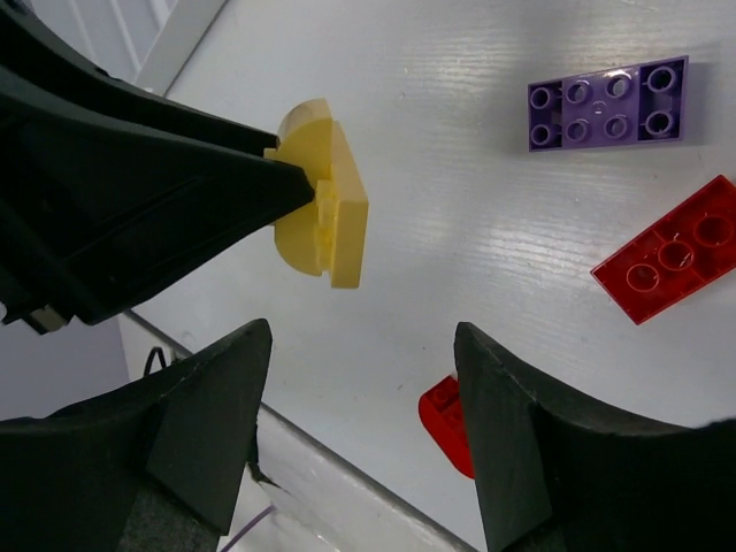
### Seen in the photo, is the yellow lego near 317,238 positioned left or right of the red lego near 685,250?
left

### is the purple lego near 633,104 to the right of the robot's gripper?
yes

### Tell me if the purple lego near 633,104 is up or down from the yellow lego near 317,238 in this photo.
up

